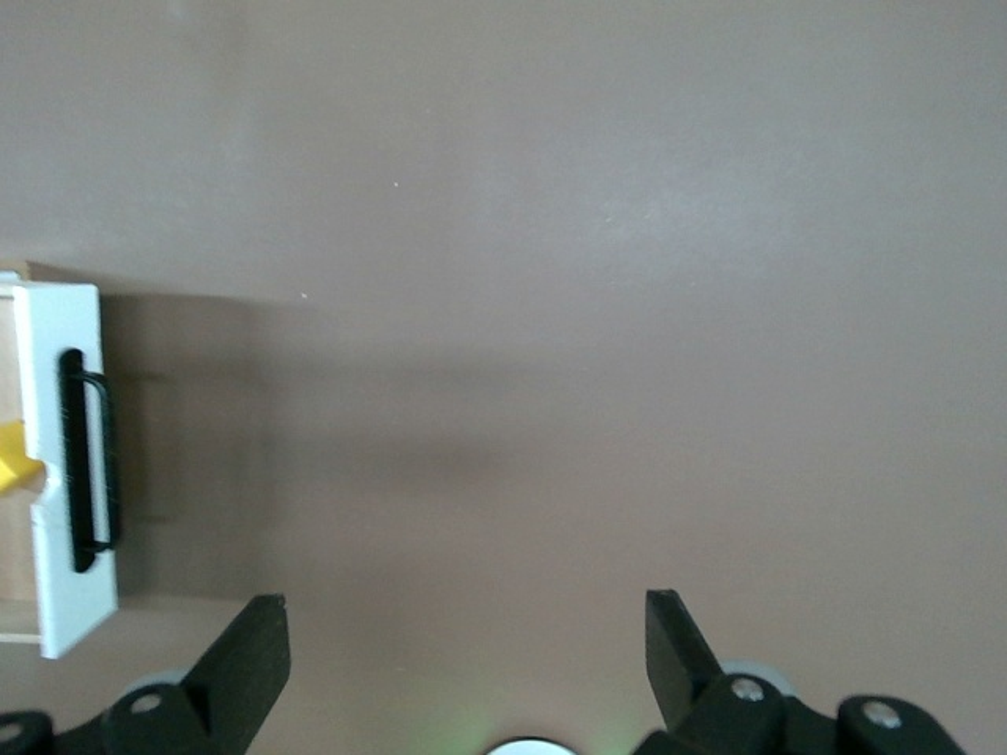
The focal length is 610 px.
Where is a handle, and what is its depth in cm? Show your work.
Location: (74, 376)
Edge pixels: (85, 371), (96, 553)
Size in the image = sqrt((96 - 85)^2 + (553 - 371)^2) = 182 px
Actual size: about 16.7 cm
Distance from the camera = focal length * actual size / size in the image = 610 * 16.7 / 182 = 56.0 cm
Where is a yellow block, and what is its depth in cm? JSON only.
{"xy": [19, 467], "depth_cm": 53.4}
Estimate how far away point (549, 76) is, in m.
0.587
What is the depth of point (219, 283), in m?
0.651
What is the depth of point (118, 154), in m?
0.636
